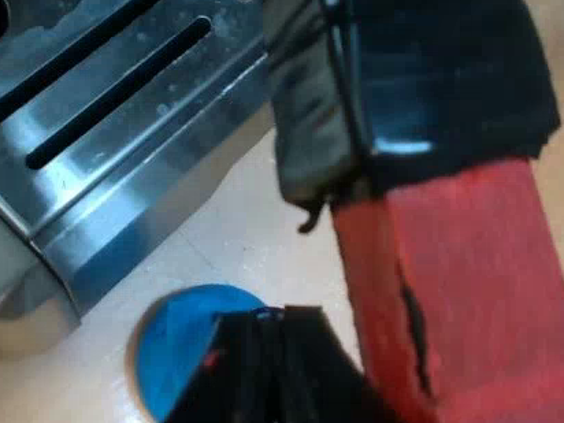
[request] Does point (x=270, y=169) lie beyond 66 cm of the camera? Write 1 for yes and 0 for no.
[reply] 0
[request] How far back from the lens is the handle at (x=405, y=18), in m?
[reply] 0.097
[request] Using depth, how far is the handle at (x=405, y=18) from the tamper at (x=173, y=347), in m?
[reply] 0.174
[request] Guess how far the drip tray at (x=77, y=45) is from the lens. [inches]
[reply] 8.7
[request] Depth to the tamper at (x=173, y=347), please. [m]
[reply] 0.252
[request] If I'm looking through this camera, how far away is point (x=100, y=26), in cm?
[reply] 22.3
